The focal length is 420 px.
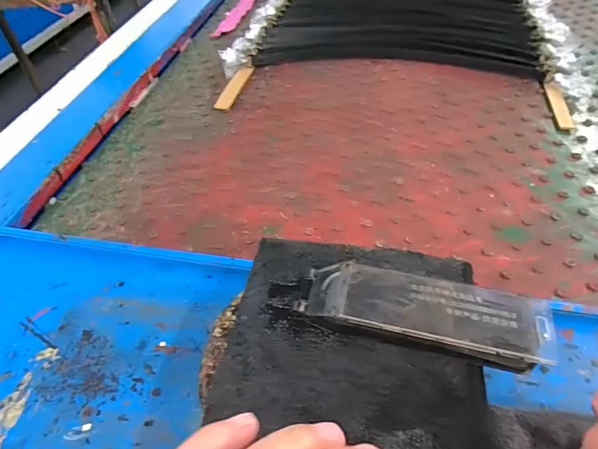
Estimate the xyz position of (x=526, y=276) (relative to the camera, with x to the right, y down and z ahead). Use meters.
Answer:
(0.211, 0.049, 0.394)

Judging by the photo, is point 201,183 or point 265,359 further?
point 201,183

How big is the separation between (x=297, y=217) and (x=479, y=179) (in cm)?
21.8

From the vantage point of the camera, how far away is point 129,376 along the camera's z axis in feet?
1.05

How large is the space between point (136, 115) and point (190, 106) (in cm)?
8.1

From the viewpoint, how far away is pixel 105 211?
47.8cm

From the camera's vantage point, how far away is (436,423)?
0.23 meters

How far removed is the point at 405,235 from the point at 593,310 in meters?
0.17

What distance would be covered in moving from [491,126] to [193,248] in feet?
1.37

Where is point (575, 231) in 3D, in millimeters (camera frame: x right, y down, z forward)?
(280, 7, 432)

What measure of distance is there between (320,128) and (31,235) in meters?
0.36

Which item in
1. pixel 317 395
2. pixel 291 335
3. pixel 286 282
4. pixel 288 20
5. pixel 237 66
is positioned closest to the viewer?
pixel 317 395

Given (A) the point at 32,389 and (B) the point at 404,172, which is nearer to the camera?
(A) the point at 32,389

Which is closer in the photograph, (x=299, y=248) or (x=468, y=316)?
(x=468, y=316)

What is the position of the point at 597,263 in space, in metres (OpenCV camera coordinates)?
(0.281, 0.037, 0.401)

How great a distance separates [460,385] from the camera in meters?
0.24

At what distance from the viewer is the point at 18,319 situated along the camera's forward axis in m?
0.36

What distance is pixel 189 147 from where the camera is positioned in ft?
1.84

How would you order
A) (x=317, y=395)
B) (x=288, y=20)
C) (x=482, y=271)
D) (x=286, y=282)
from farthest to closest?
(x=288, y=20), (x=482, y=271), (x=286, y=282), (x=317, y=395)

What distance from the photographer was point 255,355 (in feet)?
0.85

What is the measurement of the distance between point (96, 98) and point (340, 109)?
369 millimetres

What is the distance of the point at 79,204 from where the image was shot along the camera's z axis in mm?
486

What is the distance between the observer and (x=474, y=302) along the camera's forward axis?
0.849 feet
